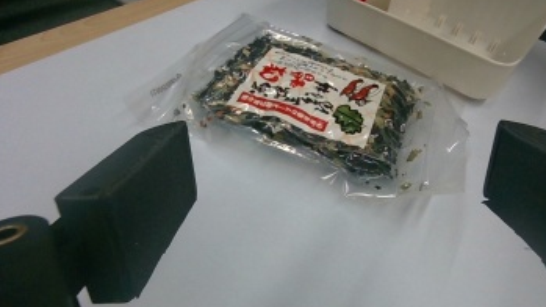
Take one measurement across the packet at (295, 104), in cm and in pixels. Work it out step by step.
True span ≈ 28.1 cm
Edge pixels: (178, 62), (464, 165)
Apparent span = sqrt((464 - 178)^2 + (165 - 62)^2) = 304 px
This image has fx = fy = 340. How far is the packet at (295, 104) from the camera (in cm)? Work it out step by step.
Depth = focal length * true span / apparent span = 340 * 28.1 / 304 = 31.4 cm
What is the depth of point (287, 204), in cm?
24.1
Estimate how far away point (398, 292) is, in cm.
21.1
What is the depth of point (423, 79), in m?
0.357
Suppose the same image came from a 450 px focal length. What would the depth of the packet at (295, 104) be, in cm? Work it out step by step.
Depth = focal length * true span / apparent span = 450 * 28.1 / 304 = 41.6 cm
